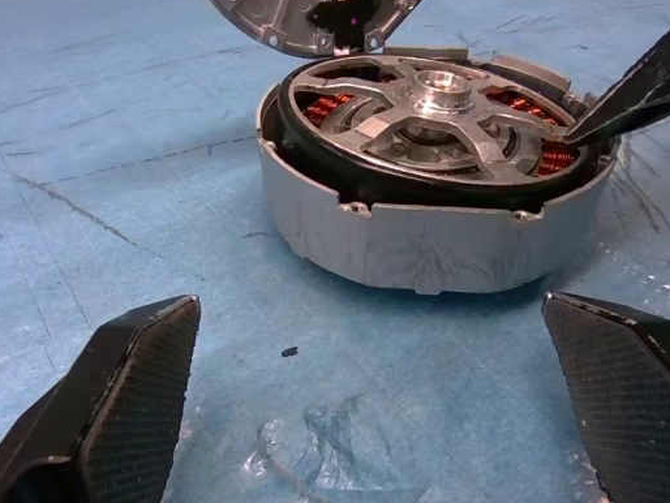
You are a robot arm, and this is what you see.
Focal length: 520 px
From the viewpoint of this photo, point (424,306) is 132 mm away.
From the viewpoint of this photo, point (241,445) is 103 mm away.
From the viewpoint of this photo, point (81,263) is 143 mm away.
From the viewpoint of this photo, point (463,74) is 157 mm away.
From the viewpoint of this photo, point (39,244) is 149 mm away.
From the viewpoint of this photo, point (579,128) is 129 mm away.
